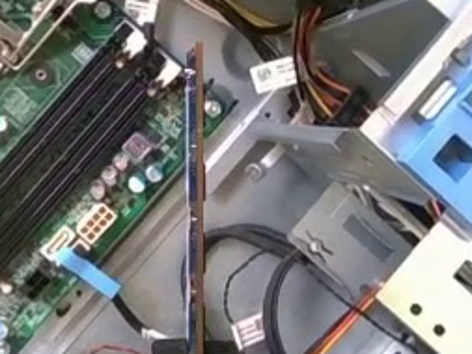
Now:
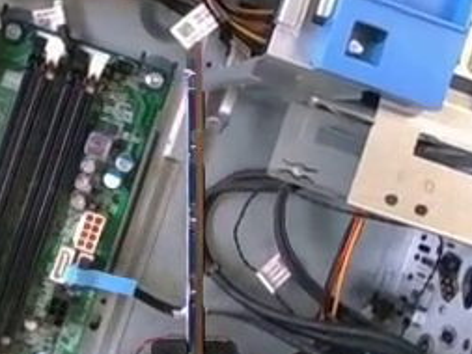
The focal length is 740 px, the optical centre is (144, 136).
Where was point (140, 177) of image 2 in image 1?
[162, 192]
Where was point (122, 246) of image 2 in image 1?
[117, 249]
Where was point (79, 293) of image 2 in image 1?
[61, 276]
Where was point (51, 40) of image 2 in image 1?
[135, 32]
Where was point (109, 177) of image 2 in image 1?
[134, 180]
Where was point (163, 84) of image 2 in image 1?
[218, 115]
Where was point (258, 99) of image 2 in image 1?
[300, 166]
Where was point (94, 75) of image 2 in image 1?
[161, 81]
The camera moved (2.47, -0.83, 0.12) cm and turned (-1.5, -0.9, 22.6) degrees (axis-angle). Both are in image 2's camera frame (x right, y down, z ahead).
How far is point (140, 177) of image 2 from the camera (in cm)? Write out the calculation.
Same point in image 1: (162, 192)
Lens distortion: small
Corrected for the turn = (162, 192) rotated by (1.5, 0.9, -22.6) degrees = (190, 160)
Disparity in x = 190 - 140 = 50 px
Pixels from centre = 190 - 144 = 46 px
Depth = (focal length * move right - pixels from centre * move ahead) / disparity = (740 * 2.47 - 46 * 0.12) / 50 = (1827.8 - 5.52) / 50 = 1822.28 / 50 = 36.4 cm
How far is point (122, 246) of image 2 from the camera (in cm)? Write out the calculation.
Same point in image 1: (117, 249)
Lens distortion: small
Corrected for the turn = (117, 249) rotated by (1.5, 0.9, -22.6) degrees = (170, 229)
Disparity in x = 170 - 122 = 48 px
Pixels from centre = 170 - 144 = 26 px
Depth = (focal length * move right - pixels from centre * move ahead) / disparity = (740 * 2.47 - 26 * 0.12) / 48 = (1827.8 - 3.12) / 48 = 1824.68 / 48 = 38.0 cm
